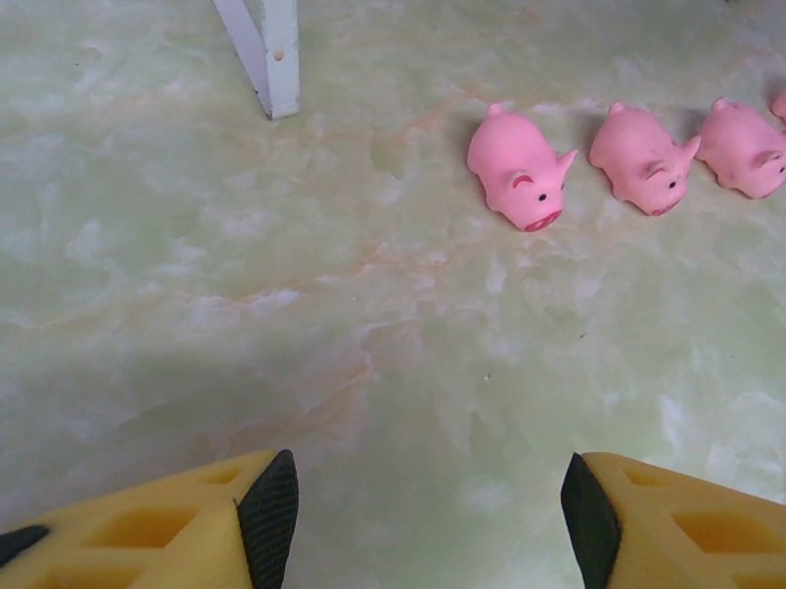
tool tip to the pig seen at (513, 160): 129 millimeters.
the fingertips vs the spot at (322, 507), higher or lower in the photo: Higher.
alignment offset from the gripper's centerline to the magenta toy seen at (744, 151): 138 millimeters right and 10 millimeters up.
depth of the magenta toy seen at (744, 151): 232 millimeters.
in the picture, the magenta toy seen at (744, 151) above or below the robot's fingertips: Above.
